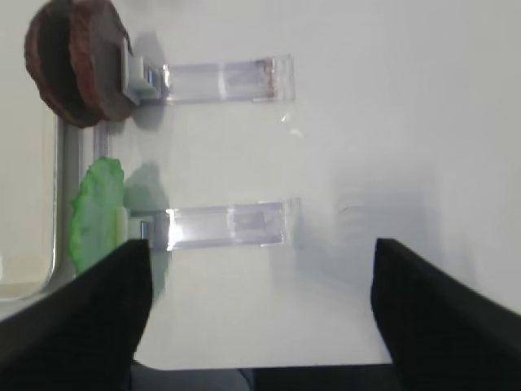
### alignment move for the meat patties at (77, 61)? I need it in cm. A rough figure will do. Say it as you would aloud.
Twelve centimetres to the left, then five centimetres up.

### what's the forward distance to the meat patties at (77, 61) from the fingertips along the gripper's axis
I need it in cm. A rough figure will do. Say it as you would aloud.
Seventeen centimetres.

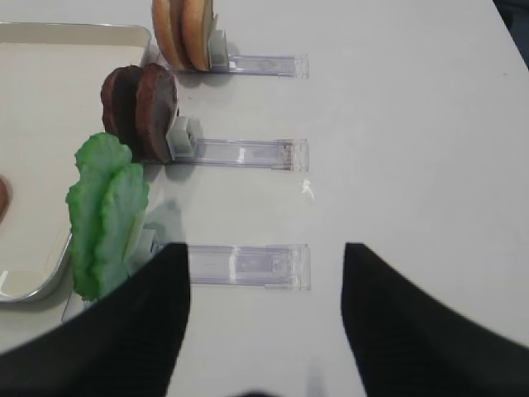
### what's the forward distance to the tray at (41, 223) from the fingertips along the gripper's axis
I need it in cm. A rough figure will do. Say it as you would aloud.
Twenty-three centimetres.

